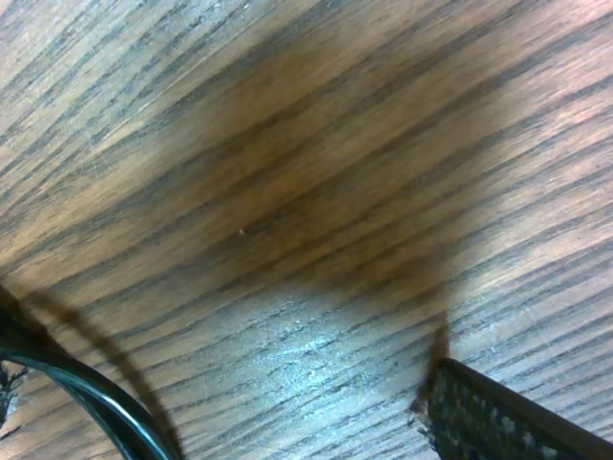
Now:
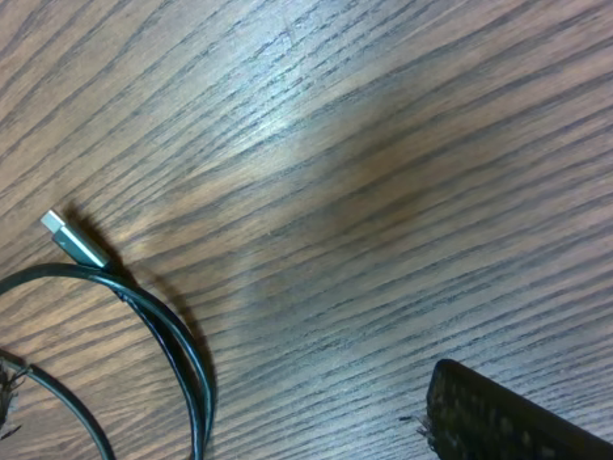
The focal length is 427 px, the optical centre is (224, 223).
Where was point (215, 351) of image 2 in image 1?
[174, 410]
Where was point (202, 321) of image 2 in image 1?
[148, 371]
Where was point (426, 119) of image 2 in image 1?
[499, 14]
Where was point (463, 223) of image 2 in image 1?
[550, 187]
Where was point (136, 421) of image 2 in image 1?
out of view
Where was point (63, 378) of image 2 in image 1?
out of view
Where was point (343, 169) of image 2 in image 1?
[358, 114]
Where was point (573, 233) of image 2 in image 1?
out of view
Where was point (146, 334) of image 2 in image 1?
[66, 396]
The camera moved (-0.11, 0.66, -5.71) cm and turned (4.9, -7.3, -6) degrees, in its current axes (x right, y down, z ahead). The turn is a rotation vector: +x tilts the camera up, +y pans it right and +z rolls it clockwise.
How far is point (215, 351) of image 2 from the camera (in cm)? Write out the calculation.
Same point in image 1: (174, 410)
Lens distortion: small
Without the rotation = (174, 410) rotated by (-4.9, 7.3, 6) degrees = (206, 449)
Disparity in y = 449 - 351 = 98 px
Pixels from centre = 449 - 223 = 226 px
Depth = (focal length * move down - pixels from centre * move ahead) / disparity = (427 * 0.66 - 226 * (-5.71)) / 98 = (281.82 - (-1290.46)) / 98 = 1572.28 / 98 = 16.0 cm
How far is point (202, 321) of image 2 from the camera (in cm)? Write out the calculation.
Same point in image 1: (148, 371)
Lens distortion: small
Without the rotation = (148, 371) rotated by (-4.9, 7.3, 6) degrees = (184, 404)
Disparity in y = 404 - 321 = 83 px
Pixels from centre = 404 - 223 = 181 px
Depth = (focal length * move down - pixels from centre * move ahead) / disparity = (427 * 0.66 - 181 * (-5.71)) / 83 = (281.82 - (-1033.51)) / 83 = 1315.33 / 83 = 15.8 cm
